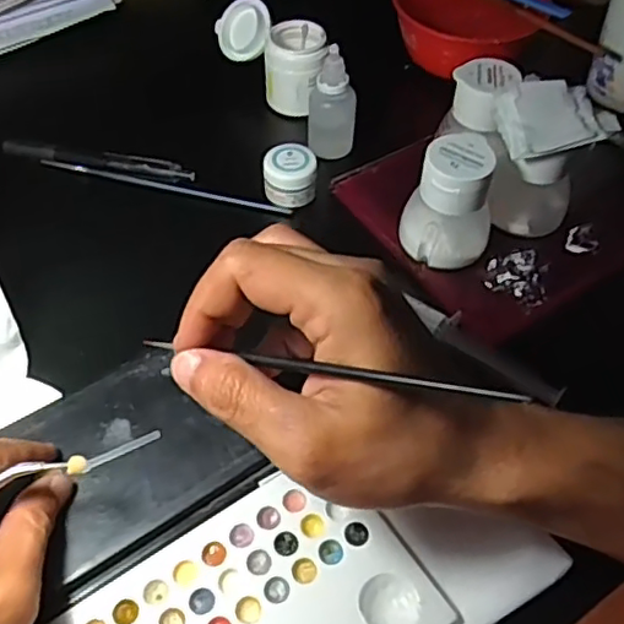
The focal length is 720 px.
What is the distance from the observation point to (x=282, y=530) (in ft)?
1.031

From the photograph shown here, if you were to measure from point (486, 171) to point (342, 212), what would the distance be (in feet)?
0.352

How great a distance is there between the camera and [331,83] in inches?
17.36

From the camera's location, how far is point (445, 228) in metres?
0.399

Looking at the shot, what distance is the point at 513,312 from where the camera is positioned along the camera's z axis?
1.286 feet

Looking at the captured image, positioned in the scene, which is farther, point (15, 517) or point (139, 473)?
point (139, 473)

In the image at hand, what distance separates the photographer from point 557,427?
10.79 inches

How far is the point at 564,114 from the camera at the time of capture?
38.4cm

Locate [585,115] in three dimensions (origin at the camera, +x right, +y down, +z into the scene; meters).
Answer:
(0.147, -0.105, 0.386)

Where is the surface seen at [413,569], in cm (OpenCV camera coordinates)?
(4.3, 10.9, 30.7)

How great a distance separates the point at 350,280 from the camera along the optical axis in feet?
0.818

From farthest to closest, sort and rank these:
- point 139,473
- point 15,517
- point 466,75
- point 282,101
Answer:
point 282,101 → point 466,75 → point 139,473 → point 15,517

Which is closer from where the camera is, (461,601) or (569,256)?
(461,601)

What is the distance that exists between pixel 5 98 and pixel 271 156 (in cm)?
24.7

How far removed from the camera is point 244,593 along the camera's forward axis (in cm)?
29.8

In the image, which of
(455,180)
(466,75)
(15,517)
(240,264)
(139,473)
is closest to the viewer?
(240,264)

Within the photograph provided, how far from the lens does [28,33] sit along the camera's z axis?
53.5cm

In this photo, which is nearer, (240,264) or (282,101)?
(240,264)

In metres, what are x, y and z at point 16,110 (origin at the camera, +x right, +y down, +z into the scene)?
(-0.230, -0.157, 0.553)

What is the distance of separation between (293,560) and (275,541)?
0.038 ft

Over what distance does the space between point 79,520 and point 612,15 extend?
0.452 m

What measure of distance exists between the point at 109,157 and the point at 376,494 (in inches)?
12.10

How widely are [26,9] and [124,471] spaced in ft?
1.257
